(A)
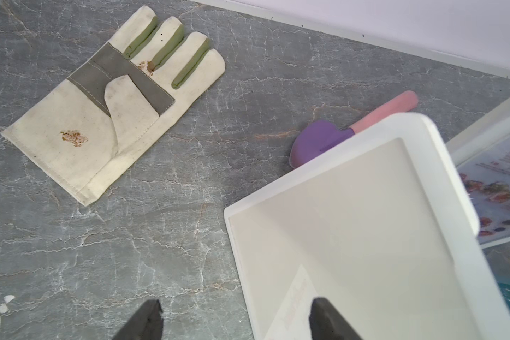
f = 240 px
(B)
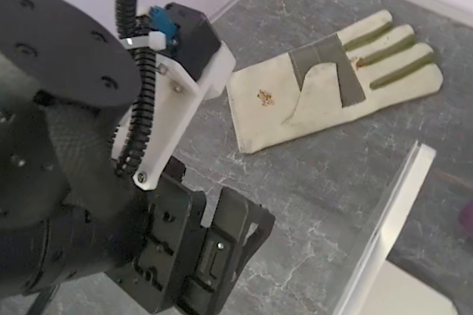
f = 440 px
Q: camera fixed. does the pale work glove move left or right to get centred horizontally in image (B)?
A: left
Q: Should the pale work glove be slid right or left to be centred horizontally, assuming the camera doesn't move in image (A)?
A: right
